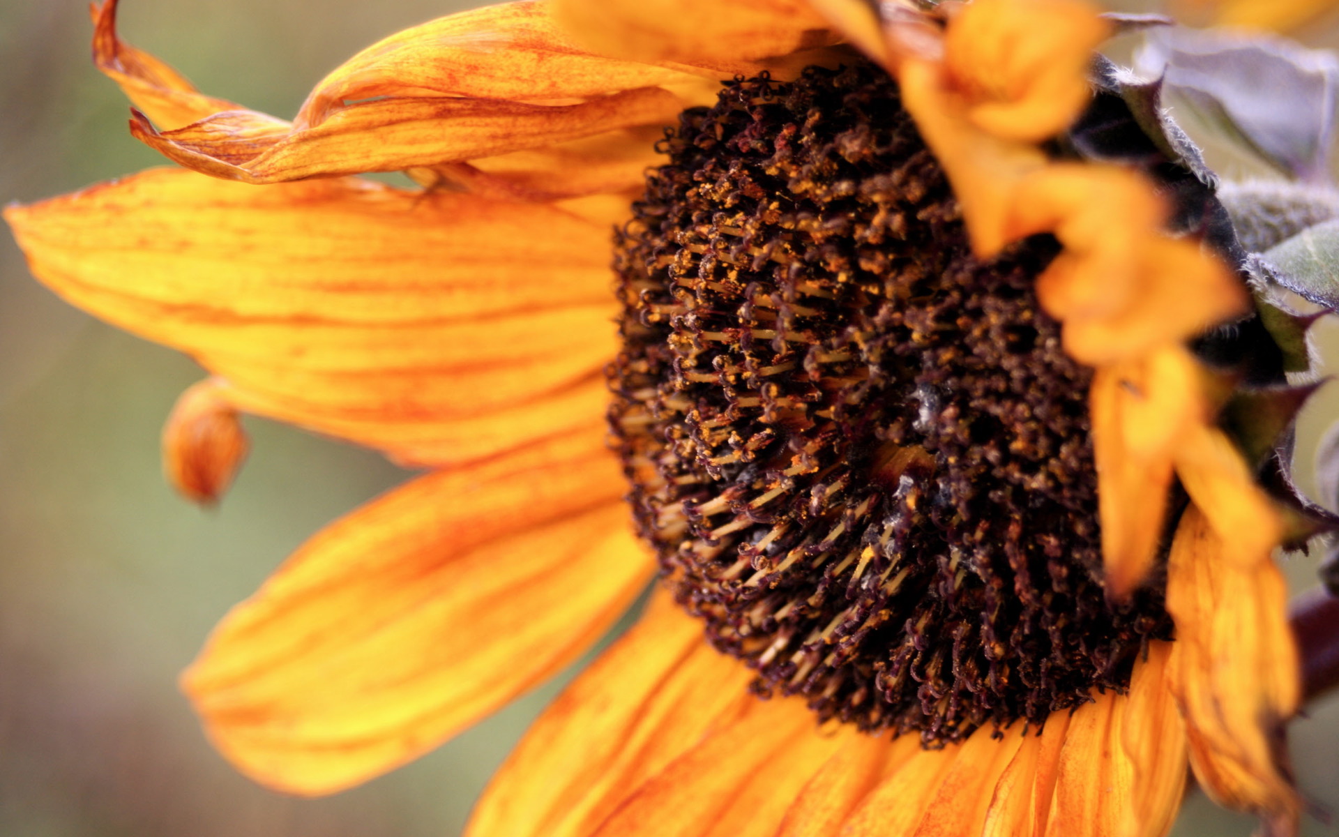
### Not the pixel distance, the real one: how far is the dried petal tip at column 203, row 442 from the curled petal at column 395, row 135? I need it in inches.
2.3 in

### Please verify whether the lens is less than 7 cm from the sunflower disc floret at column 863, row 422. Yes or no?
no

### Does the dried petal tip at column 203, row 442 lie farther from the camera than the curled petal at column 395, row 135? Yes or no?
yes

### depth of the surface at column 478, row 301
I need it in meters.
0.187 m

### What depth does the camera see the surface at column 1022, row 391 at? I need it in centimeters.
14.2 cm

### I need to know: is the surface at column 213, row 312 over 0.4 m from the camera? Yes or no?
no

